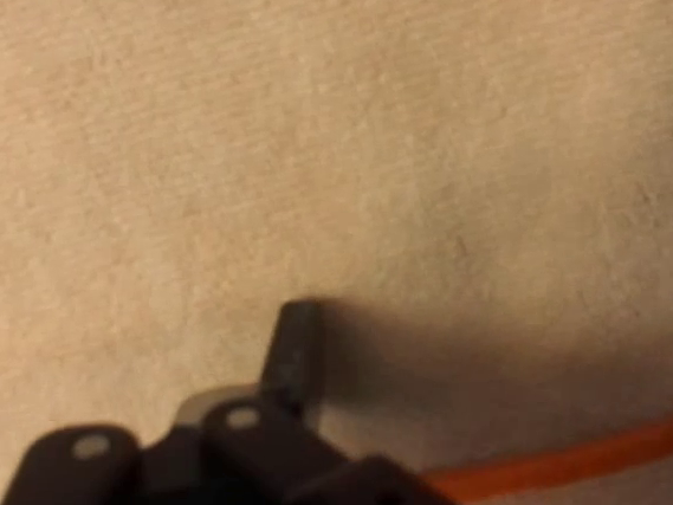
Operator: Estimate depth: the bright orange stitched hem at pixel <623, 447>. A rough figure will do.
Robot: 17 centimeters from the camera.
Operator: how far away is the spot at pixel <298, 348> from the camera in this shot
A rough figure will do.
Robot: I'd estimate 14 centimeters.
Operator: Quick one: depth of the spot at pixel <147, 65>? A rough figure will do.
Robot: It's about 16 centimeters away.
Operator: How far off is the spot at pixel <602, 244> from whoever took this picture? A rough figure will do.
Robot: Depth: 16 centimeters.
